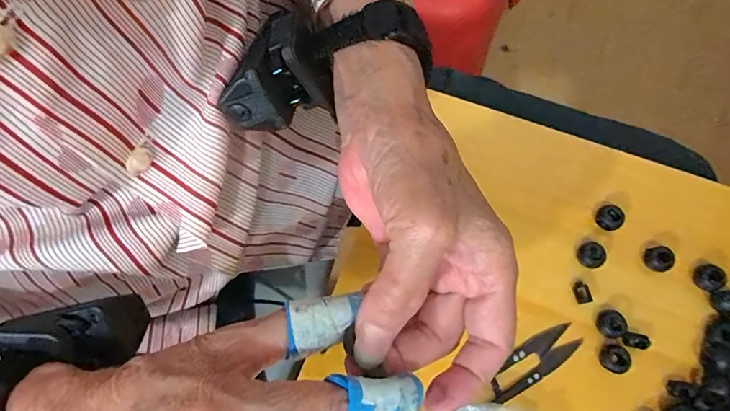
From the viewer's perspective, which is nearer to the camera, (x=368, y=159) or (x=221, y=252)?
(x=368, y=159)

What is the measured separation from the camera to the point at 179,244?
0.793 ft

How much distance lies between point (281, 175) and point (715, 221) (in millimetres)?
308

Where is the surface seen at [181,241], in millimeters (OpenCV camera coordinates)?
(-98, 19, 241)

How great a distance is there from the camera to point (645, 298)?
0.306 m

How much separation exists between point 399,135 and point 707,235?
26.8 centimetres

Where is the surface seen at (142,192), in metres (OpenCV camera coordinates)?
(-0.108, -0.006, 0.218)

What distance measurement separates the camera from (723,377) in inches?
10.89

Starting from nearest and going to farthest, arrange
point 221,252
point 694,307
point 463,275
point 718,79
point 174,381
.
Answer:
point 174,381 < point 463,275 < point 221,252 < point 694,307 < point 718,79

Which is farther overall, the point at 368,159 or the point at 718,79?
the point at 718,79

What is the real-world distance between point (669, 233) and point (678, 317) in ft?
0.189

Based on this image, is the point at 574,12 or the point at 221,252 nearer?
the point at 221,252

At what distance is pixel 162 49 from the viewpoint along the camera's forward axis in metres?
0.198

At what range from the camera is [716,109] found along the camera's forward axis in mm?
889

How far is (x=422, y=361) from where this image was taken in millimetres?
201

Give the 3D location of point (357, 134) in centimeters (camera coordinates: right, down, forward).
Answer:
(-0.3, -3.1, 19.8)

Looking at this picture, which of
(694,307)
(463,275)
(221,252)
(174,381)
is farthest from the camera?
(694,307)

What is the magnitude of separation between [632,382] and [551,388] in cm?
5.2

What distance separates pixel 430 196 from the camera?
0.165 metres

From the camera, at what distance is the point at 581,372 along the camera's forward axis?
0.292 meters

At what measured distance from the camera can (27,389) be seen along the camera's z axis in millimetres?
181

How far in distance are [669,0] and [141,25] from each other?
114.0 cm

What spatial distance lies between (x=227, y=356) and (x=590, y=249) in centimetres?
24.0
